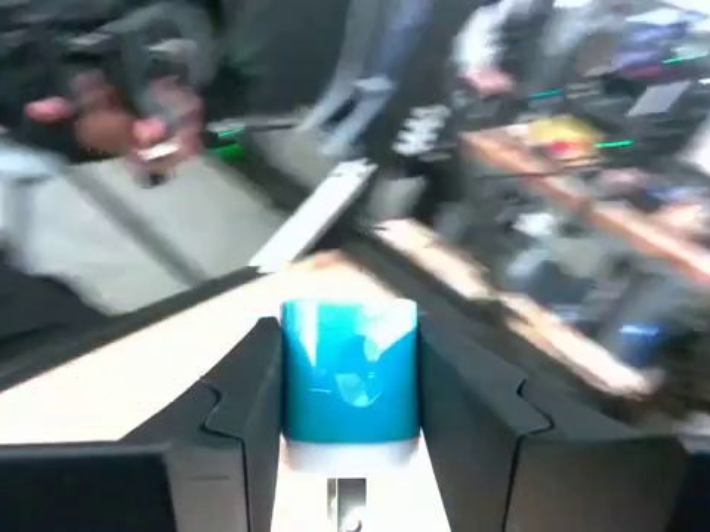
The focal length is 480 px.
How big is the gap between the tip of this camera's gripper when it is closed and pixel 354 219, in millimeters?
470

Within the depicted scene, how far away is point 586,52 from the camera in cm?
51.2

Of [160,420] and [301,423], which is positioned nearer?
[160,420]

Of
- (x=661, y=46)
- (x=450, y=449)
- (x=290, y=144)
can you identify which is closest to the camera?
(x=450, y=449)

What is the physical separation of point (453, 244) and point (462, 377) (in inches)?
21.75

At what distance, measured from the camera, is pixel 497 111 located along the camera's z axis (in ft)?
1.82

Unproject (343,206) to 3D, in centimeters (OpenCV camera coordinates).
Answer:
(-1.4, -6.8, 54.8)

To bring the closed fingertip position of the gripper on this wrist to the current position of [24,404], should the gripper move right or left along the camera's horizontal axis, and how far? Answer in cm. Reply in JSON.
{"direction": "left", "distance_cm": 19.5}

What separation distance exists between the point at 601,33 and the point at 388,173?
25.5cm

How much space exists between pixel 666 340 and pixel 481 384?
486 millimetres

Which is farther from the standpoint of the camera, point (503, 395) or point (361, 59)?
point (361, 59)

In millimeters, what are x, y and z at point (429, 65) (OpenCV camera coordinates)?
(81, -222, 539)

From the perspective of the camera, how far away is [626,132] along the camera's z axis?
1.702 feet

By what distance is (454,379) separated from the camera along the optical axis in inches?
3.19

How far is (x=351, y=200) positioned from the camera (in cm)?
55.6

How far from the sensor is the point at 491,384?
0.07 meters

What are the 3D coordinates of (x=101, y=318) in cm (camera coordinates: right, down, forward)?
(-18.6, 3.8, 33.7)

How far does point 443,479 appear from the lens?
88mm

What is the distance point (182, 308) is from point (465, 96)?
38.6 cm

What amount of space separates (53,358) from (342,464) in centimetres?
27.8

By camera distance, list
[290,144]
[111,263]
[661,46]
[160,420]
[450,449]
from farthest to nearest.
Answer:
[290,144] → [661,46] → [111,263] → [450,449] → [160,420]

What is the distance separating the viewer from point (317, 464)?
93 mm

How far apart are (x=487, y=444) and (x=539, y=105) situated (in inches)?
21.34

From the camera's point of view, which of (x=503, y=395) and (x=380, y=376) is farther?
(x=380, y=376)

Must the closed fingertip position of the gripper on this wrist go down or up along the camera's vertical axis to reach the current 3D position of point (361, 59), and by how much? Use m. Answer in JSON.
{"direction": "up", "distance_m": 0.254}

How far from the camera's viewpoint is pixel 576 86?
1.717 feet

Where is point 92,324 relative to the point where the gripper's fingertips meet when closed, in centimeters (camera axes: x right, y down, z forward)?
(-18.9, 2.4, 21.9)
